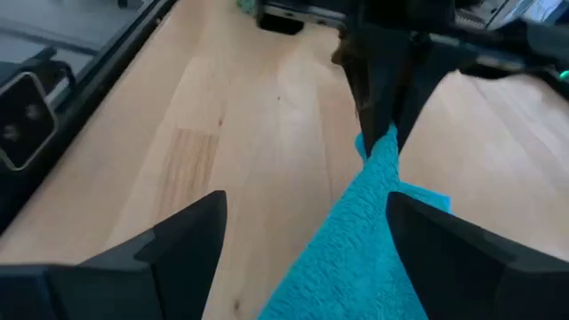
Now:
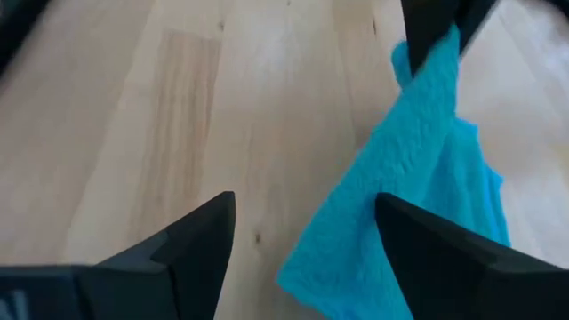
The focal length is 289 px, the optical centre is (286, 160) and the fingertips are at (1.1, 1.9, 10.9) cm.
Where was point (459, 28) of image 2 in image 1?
[396, 125]
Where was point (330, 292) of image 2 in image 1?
out of view
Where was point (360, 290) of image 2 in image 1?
out of view
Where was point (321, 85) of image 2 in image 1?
[303, 168]
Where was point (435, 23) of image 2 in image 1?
[379, 122]
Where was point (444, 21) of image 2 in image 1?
[385, 121]
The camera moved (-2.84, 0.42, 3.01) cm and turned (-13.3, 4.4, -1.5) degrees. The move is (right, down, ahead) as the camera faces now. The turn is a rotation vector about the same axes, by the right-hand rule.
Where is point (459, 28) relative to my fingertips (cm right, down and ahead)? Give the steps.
Match in image 1: (396, 125)
Lens distortion: small
Corrected for the turn = (396, 125) rotated by (13.3, -4.4, 1.5) degrees = (378, 58)
Disparity in x = 378 − 459 = -81 px
Pixels from centre = 378 − 286 = 92 px
Depth = (focal length × move right − pixels from centre × move ahead) ÷ disparity = (289 × (-2.84) − 92 × 3.01) ÷ (-81) = (-820.76 − 276.92) ÷ (-81) = -1097.68 ÷ (-81) = 13.6 cm
Right of the camera = (x − centre x) × depth ÷ focal length = (459 − 286) × 13.6 ÷ 289 = 8.1 cm
Down from the camera = (y − centre y) × depth ÷ focal length = (28 − 160) × 13.6 ÷ 289 = -6.2 cm
From the fingertips = (right, down, depth) − fingertips = (8.1, -6.2, 13.6) − (1.1, 1.9, 10.9) = (7.0, -8.1, 2.7) cm
Between the fingers? no
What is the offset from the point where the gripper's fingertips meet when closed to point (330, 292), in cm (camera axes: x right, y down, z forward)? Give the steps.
Match in image 1: out of view, so can't triangulate
Estimated depth ≈ 10.7 cm
Right of the camera = (x − centre x) × depth ÷ focal length = (330 − 286) × 10.7 ÷ 289 = 1.6 cm
Down from the camera = (y − centre y) × depth ÷ focal length = (292 − 160) × 10.7 ÷ 289 = 4.9 cm
From the fingertips = (right, down, depth) − fingertips = (1.6, 4.9, 10.7) − (1.1, 1.9, 10.9) = (0.5, 3.0, -0.2) cm
Between the fingers? no
